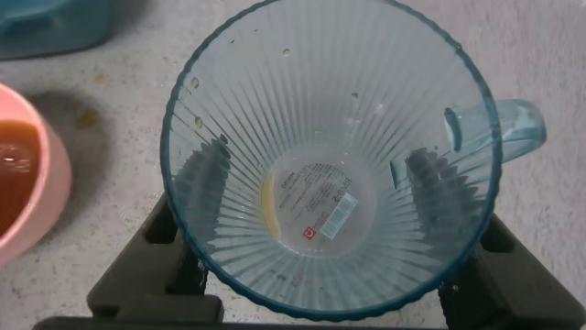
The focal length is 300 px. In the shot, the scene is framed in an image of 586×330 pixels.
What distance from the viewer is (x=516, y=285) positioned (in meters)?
0.069

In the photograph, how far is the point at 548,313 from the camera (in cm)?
6.3

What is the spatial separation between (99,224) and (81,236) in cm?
1.7

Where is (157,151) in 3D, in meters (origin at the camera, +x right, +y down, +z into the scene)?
(-0.129, -0.016, 0.285)

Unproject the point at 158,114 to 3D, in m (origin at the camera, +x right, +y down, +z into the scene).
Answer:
(-0.132, -0.054, 0.296)

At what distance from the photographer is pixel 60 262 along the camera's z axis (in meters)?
0.250

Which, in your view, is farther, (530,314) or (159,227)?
(159,227)

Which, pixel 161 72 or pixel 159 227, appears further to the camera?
pixel 161 72

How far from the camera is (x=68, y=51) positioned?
0.307 m

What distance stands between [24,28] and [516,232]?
1.550 ft

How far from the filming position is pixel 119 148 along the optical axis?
0.283 meters

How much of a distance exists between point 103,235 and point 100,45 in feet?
0.657

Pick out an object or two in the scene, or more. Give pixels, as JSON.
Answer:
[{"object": "cup", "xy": [330, 156]}]

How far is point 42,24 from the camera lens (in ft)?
0.784

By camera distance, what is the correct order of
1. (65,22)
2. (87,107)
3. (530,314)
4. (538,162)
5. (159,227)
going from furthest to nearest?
(538,162)
(87,107)
(65,22)
(159,227)
(530,314)

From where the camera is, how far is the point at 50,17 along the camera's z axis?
23.6 centimetres

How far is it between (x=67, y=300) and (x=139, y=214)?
0.282 feet

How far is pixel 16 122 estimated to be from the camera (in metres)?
0.243
